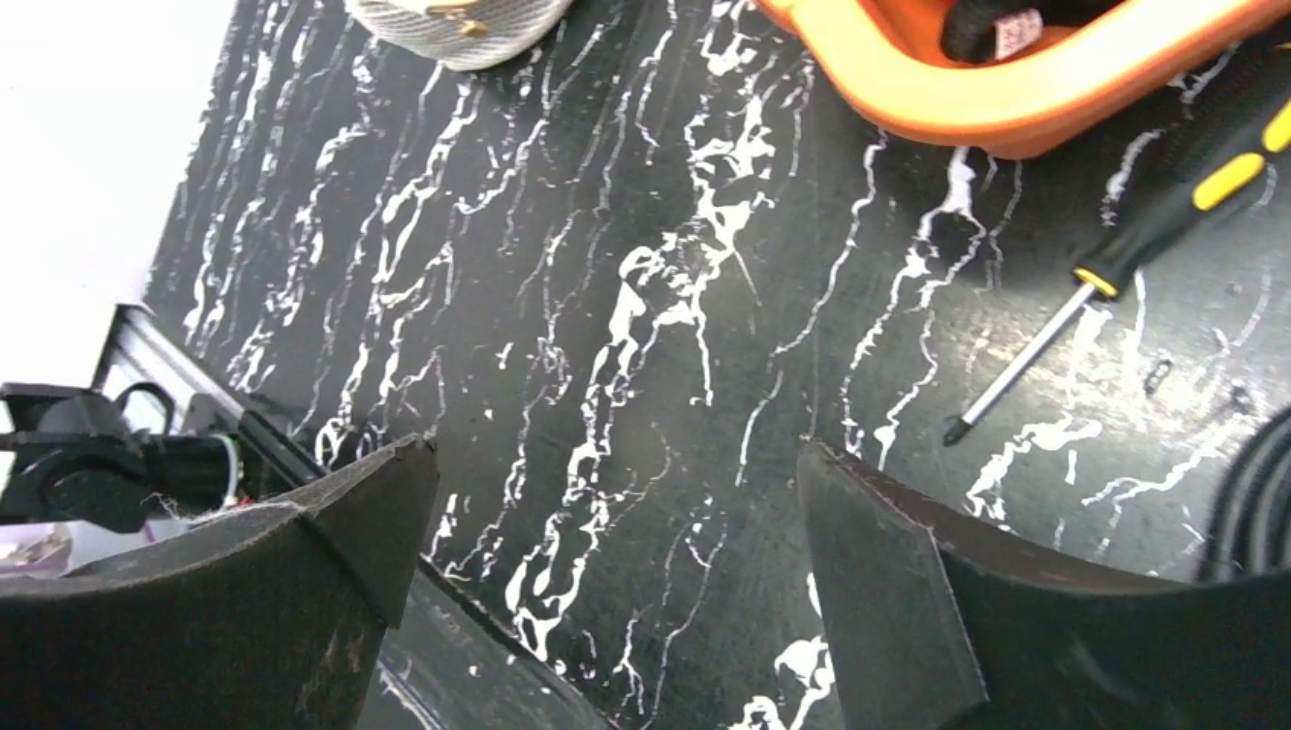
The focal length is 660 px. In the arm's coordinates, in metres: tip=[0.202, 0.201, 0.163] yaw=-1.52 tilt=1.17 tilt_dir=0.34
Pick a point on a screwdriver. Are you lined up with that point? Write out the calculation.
Screwdriver: at (1221, 145)
Where the gripper would land if lowered vertically: (825, 474)
Error right in the image ≈ 0.137 m
Error up in the image ≈ 0.093 m
Image right, in the arm's axes = (cos(yaw), sin(yaw)) = (cos(-1.52), sin(-1.52)) = (0.051, -0.999)
Image up, in the arm's axes = (-sin(yaw), cos(yaw)) = (0.999, 0.051)
Move = error right · image right + error up · image up = 0.137 · (0.051, -0.999) + 0.093 · (0.999, 0.051) = (0.100, -0.132) m
Target = tip + move = (0.202, 0.201) + (0.100, -0.132) = (0.302, 0.069) m
Length of the move = √(0.100² + (-0.132)²) = 0.166 m
Lined up (within 0.02 m)? 0.166 ≥ 0.02, so no
